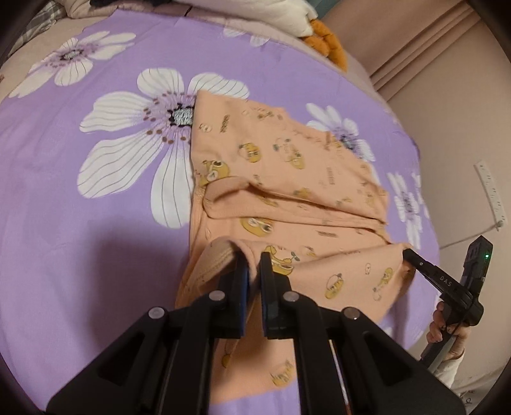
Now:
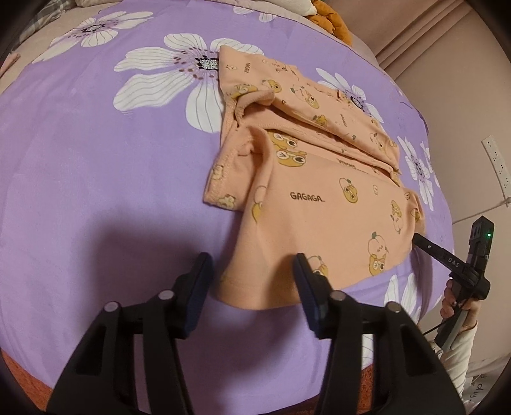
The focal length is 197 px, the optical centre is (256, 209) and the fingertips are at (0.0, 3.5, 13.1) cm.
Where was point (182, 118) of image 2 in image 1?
[146, 209]
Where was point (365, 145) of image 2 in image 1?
[351, 207]
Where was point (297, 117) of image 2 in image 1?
[275, 194]
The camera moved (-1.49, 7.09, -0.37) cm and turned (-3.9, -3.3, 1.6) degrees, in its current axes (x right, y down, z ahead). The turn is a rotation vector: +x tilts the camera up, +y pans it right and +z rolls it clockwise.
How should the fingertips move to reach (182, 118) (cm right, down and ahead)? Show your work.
Same point in image 1: (146, 209)
Lens distortion: too large to triangulate
Depth ≈ 14.6 cm
Right of the camera ≈ -6.3 cm
Down from the camera ≈ -7.7 cm
From the fingertips = (right, down, depth) - fingertips = (-6.3, -7.7, 14.6) - (0.0, 3.5, 13.1) = (-6.3, -11.2, 1.5) cm
Is that point where the fingertips would close? no
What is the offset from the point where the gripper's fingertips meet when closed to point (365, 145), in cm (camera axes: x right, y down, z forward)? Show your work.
Same point in image 1: (351, 207)
Lens distortion: too large to triangulate
Depth ≈ 25.8 cm
Right of the camera ≈ 16.8 cm
Down from the camera ≈ -9.9 cm
From the fingertips = (right, down, depth) - fingertips = (16.8, -9.9, 25.8) - (0.0, 3.5, 13.1) = (16.8, -13.4, 12.7) cm
Is that point where the fingertips would close? no
